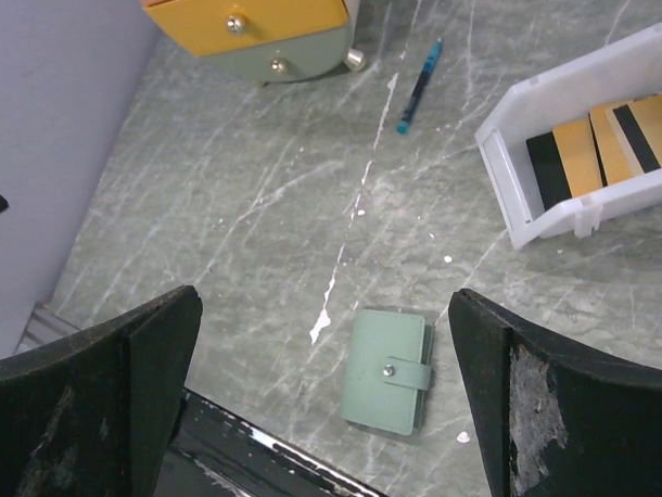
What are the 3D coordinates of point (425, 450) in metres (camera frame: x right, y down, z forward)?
(0.084, 0.179, 0.374)

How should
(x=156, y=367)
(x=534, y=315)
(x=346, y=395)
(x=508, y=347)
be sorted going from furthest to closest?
(x=346, y=395) > (x=534, y=315) > (x=156, y=367) > (x=508, y=347)

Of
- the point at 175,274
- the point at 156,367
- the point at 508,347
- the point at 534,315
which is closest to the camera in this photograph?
the point at 508,347

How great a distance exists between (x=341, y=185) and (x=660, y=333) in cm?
33.0

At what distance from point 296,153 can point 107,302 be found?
36.5 cm

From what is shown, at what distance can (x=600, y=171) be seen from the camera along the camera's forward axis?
14.17 inches

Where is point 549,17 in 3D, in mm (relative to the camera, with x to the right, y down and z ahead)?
(226, -239, 430)

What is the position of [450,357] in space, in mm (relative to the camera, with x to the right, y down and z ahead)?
(109, 99, 386)

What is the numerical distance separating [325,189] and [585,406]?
0.451 meters

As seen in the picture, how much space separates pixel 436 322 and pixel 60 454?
1.172ft

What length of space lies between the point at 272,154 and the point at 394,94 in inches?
6.83

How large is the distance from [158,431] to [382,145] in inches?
16.40

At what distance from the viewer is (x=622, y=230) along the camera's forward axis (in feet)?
1.142

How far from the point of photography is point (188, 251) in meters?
0.587

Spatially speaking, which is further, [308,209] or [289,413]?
[308,209]

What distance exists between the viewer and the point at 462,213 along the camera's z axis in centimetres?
41.8

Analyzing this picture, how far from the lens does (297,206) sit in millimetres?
517

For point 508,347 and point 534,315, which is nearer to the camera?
point 508,347

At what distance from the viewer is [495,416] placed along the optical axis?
0.107 m

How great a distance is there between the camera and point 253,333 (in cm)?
49.7

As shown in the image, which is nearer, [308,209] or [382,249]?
[382,249]

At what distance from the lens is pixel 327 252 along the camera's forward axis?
48.0cm

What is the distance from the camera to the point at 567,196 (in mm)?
371
